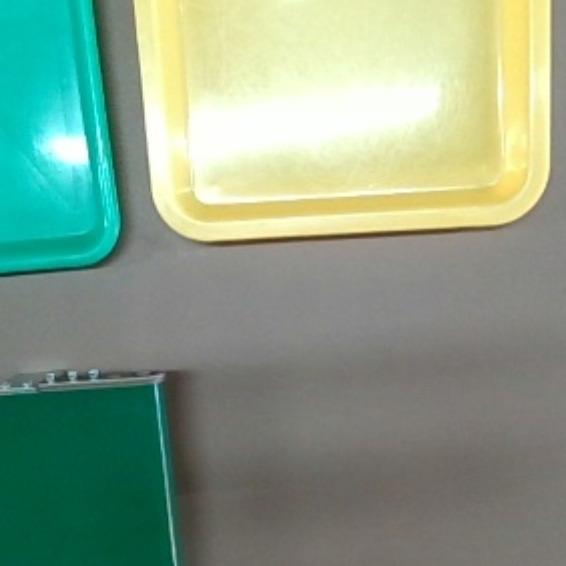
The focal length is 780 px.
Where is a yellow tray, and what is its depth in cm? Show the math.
Position in the image: (344, 53)
Edge pixels: (143, 71), (548, 71)
Size in pixels = 548 − 143 = 405 px
Actual size ≈ 26.6 cm
Depth = focal length × actual size / size in pixels = 780 × 26.6 / 405 = 51.2 cm
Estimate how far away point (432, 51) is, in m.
0.524
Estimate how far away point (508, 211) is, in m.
0.525
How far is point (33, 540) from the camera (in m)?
0.527
